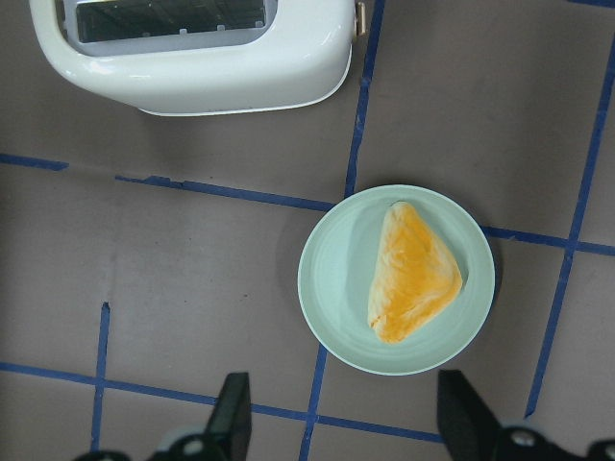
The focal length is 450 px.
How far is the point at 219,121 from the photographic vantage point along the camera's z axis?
0.462 m

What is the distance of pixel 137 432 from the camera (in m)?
0.517

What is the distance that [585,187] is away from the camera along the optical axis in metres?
0.453

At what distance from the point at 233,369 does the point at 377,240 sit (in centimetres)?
21.5

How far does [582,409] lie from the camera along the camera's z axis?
486mm

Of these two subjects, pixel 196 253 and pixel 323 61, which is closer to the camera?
pixel 323 61

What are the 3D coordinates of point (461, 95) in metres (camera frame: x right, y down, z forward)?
(0.152, -0.135, 0.447)

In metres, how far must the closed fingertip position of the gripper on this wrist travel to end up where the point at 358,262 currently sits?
0.313

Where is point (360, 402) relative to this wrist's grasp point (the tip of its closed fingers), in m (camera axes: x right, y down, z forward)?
(0.045, 0.134, 0.338)

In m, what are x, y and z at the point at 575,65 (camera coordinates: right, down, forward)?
(0.261, -0.162, 0.438)

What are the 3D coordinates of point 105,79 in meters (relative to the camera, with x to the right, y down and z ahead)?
(-0.140, -0.104, 0.305)

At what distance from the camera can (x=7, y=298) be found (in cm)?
50.1

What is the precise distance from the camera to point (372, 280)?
471 millimetres

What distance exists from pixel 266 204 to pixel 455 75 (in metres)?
0.230

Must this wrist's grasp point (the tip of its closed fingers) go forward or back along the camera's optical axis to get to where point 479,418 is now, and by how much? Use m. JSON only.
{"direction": "back", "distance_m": 0.040}

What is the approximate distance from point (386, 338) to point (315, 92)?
25.1 centimetres

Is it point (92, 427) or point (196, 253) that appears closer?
point (196, 253)

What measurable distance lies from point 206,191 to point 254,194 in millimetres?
51

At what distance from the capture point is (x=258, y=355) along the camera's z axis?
1.630 feet

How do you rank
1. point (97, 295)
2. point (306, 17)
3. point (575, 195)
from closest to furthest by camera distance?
1. point (306, 17)
2. point (575, 195)
3. point (97, 295)

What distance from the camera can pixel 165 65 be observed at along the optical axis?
300 mm

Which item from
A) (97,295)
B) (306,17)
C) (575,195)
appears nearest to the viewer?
(306,17)

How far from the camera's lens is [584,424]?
48.8cm

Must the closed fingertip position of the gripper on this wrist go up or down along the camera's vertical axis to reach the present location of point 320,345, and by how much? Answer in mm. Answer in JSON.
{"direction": "down", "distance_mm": 69}

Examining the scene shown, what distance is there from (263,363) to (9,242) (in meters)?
0.312

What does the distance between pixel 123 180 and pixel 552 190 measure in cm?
44.6
